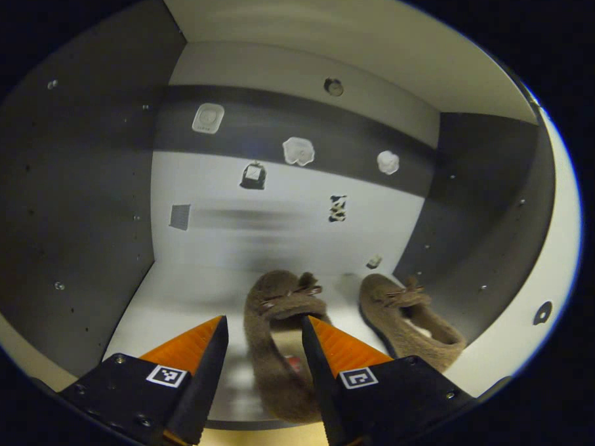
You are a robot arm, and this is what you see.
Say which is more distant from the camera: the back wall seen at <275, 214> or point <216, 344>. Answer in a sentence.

When the back wall seen at <275, 214> and point <216, 344> are compared by camera distance, the farther is the back wall seen at <275, 214>.

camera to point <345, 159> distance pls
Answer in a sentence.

Relative to the camera, point <345, 159> sits at a depth of 33.4 cm.

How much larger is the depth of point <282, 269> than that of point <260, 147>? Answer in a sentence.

Point <282, 269> is more remote from the camera than point <260, 147> by 10.5 cm.

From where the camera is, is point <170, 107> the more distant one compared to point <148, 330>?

yes

